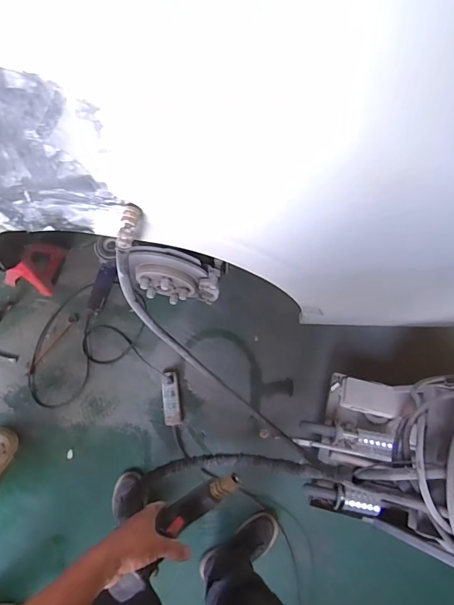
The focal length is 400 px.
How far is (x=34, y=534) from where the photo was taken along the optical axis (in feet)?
4.064

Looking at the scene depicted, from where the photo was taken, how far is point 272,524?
124.7 centimetres

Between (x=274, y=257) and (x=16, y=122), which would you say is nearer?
(x=16, y=122)

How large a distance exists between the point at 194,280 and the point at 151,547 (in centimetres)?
70.6

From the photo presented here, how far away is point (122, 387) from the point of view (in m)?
1.393

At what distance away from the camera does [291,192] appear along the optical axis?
1.165m

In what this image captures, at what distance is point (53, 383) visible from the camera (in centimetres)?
139.5

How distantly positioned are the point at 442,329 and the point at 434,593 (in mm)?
871

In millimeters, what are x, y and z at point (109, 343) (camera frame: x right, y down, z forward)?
(-413, 144, 1429)

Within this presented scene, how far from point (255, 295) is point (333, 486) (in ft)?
2.122

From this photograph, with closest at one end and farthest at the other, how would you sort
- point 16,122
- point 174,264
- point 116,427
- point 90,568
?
point 90,568 < point 16,122 < point 174,264 < point 116,427

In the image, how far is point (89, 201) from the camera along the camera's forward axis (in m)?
0.595

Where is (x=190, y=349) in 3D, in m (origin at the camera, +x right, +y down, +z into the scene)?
(-0.130, 0.170, 1.453)

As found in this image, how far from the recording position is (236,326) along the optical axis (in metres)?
1.480

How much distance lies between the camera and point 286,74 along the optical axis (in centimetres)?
94.7

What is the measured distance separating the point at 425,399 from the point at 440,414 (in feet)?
0.120

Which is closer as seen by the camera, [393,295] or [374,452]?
[374,452]

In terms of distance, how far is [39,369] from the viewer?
1.407 m

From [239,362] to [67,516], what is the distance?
28.67 inches

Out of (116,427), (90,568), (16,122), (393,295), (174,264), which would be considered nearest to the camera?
(90,568)

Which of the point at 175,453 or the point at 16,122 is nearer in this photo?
the point at 16,122

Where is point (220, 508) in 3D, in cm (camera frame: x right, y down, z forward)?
(-2.1, 66.0, 127.0)

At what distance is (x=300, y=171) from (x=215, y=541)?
1155mm
